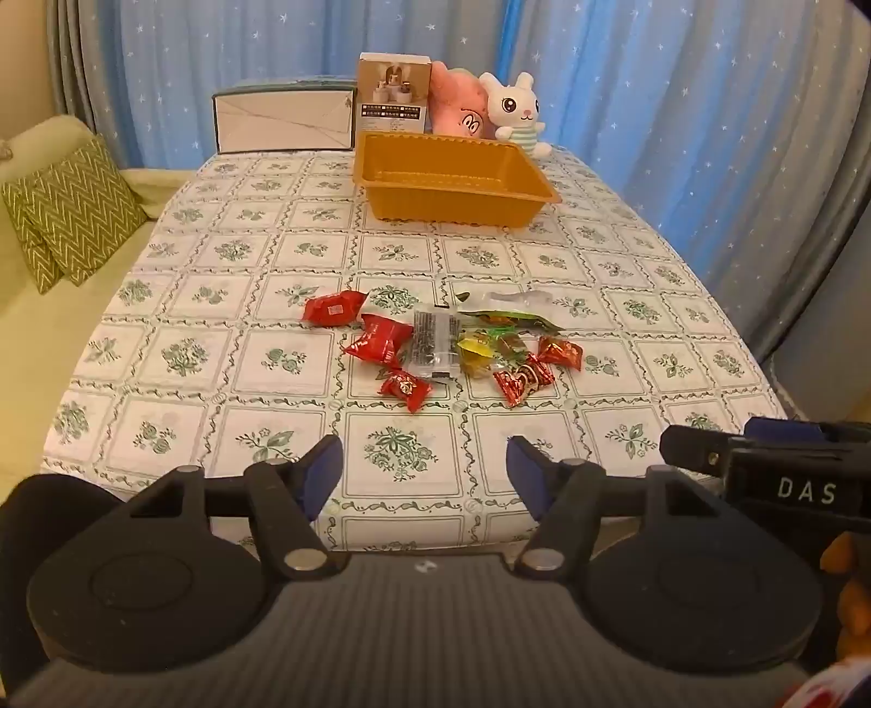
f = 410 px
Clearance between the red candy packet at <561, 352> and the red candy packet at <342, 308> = 17.3 centimetres
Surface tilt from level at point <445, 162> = 82°
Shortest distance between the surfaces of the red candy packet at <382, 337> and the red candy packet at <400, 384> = 1.2 centimetres
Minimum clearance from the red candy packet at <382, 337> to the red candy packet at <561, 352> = 12.2 centimetres
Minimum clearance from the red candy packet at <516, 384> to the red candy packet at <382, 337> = 8.0 centimetres
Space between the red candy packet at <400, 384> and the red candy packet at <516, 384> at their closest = 5.6 centimetres
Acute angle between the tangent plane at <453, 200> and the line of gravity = 21°
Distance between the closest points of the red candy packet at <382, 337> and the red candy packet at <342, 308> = 0.9 centimetres
